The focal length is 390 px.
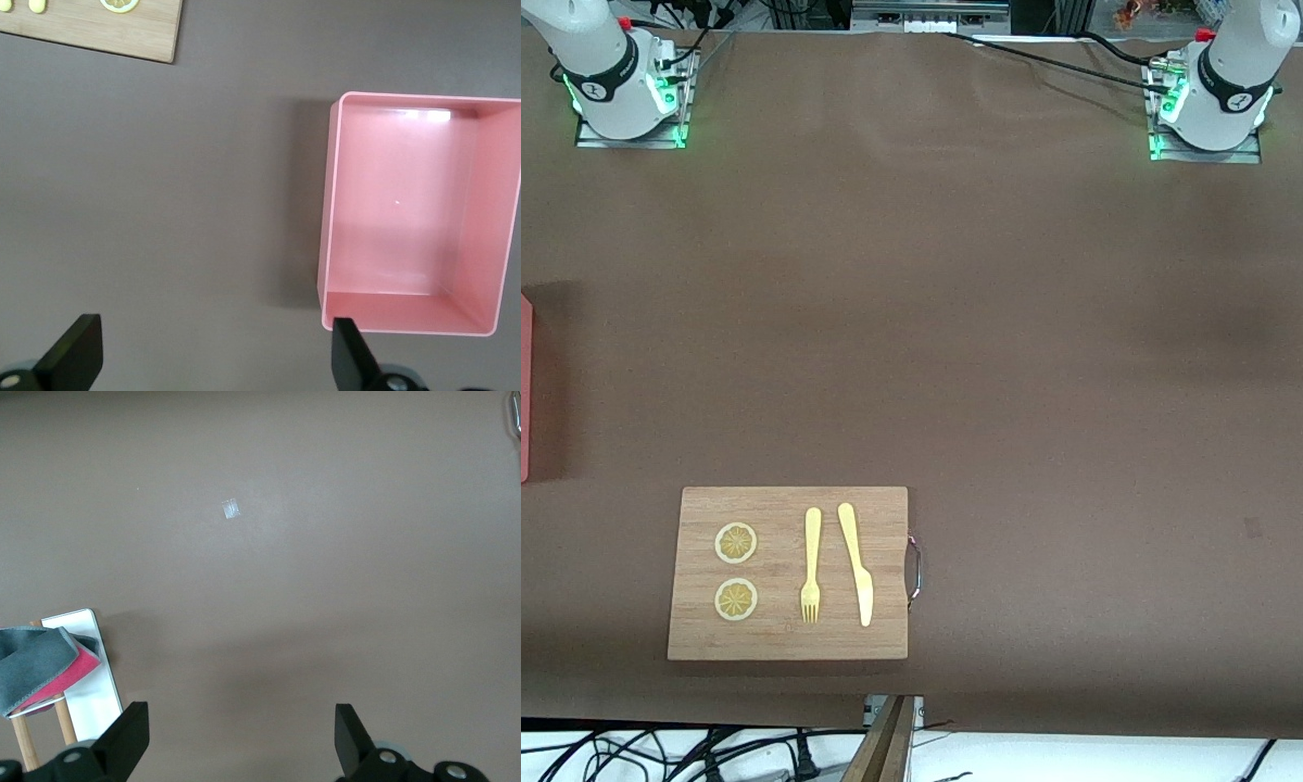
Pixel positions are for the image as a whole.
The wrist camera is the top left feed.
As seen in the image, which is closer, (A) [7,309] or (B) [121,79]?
(B) [121,79]

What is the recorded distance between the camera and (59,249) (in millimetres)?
620

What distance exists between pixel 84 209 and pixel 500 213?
23.86 inches

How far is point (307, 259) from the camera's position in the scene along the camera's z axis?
0.631 meters

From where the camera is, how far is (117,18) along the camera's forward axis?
1.765ft

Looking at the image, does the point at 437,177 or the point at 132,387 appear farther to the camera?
the point at 132,387

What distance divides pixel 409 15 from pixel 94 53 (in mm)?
461

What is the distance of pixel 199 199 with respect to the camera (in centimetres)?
60.8

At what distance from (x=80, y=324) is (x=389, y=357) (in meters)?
0.642

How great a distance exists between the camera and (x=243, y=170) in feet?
1.969

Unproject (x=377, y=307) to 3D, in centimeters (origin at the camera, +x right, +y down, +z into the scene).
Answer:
(17.6, 16.8, 59.9)

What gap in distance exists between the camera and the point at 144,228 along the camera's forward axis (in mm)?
616

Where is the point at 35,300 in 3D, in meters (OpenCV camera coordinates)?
(-0.373, 0.175, 0.638)

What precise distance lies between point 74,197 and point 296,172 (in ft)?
1.148

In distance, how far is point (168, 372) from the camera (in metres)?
0.668

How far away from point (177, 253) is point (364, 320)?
298 mm

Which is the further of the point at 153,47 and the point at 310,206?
the point at 310,206

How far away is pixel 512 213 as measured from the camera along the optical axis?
1.696 ft

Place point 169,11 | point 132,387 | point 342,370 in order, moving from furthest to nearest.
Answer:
1. point 132,387
2. point 169,11
3. point 342,370

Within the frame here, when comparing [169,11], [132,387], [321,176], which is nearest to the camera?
[169,11]

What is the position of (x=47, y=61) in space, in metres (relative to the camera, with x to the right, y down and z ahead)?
(-0.316, -0.198, 0.561)

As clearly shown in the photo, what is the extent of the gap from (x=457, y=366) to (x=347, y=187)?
0.365m

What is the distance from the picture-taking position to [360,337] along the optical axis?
5.17 inches
